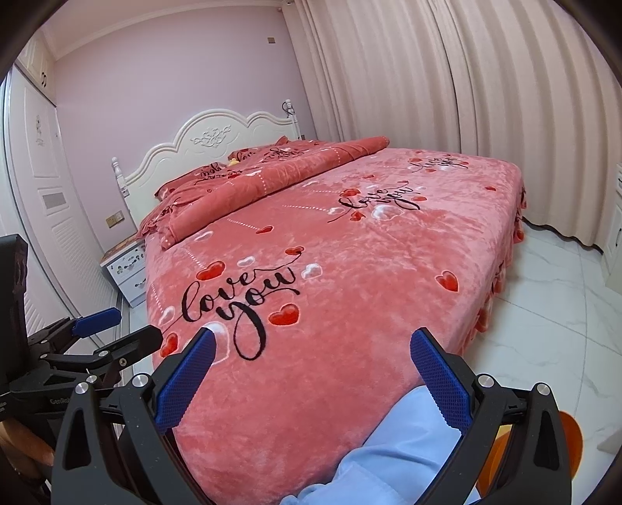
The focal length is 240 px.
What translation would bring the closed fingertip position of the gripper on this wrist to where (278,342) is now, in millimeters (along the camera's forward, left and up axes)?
(218, 48, -82)

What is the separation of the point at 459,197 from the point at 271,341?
69.5 centimetres

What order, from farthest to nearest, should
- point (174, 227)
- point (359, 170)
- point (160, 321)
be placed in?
point (359, 170)
point (174, 227)
point (160, 321)

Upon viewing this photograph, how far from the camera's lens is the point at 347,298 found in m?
0.394

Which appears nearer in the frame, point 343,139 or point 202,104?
point 202,104

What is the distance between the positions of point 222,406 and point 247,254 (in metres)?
0.432

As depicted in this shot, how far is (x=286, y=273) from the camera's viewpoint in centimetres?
51.0

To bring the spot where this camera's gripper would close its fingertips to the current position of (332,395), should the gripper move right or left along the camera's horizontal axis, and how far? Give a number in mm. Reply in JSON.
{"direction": "right", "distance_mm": 27}

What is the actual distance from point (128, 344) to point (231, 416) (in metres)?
0.199

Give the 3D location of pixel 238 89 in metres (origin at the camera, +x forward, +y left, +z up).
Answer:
(1.806, 0.692, 1.692)

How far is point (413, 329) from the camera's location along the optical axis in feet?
1.077

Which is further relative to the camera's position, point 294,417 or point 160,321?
point 160,321

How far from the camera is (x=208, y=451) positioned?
0.211 metres

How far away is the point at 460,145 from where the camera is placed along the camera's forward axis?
1329mm

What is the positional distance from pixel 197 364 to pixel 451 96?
1946mm

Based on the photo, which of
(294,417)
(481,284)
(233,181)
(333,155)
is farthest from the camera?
(333,155)

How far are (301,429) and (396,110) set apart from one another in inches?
84.28

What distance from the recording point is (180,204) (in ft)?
3.779

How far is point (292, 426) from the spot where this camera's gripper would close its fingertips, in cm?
19.3

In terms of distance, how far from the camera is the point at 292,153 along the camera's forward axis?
1.655m

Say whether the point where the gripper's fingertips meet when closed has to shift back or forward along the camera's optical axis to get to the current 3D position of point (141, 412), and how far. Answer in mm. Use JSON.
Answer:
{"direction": "back", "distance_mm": 77}

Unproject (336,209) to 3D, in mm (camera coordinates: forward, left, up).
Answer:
(766, -85, 178)

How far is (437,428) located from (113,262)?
78.27 inches

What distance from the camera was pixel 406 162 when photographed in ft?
3.745

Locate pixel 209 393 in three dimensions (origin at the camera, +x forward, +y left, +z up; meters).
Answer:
(0.283, 0.142, -0.183)

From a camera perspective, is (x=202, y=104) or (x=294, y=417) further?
(x=202, y=104)

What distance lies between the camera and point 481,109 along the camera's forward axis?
104.9cm
